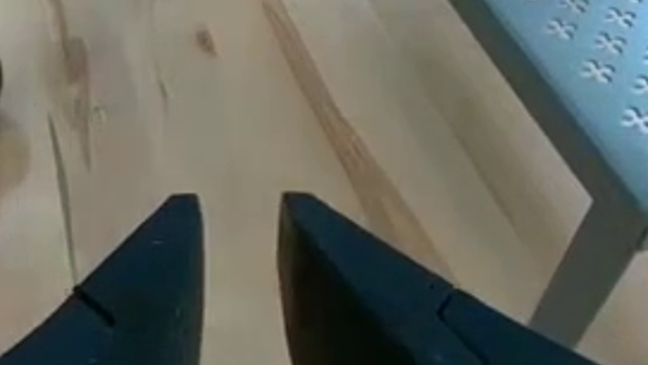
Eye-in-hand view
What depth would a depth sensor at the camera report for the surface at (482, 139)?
About 36.7 cm.
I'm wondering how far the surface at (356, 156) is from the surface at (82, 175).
About 12.3 cm.
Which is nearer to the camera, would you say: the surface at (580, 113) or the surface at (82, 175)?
The surface at (580, 113).
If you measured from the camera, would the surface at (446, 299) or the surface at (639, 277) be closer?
The surface at (446, 299).
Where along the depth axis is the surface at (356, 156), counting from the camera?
About 35.4 cm.
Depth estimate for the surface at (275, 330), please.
About 29.8 cm.
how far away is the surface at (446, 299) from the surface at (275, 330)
About 22.7 cm.
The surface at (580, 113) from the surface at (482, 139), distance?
About 18.0 cm.
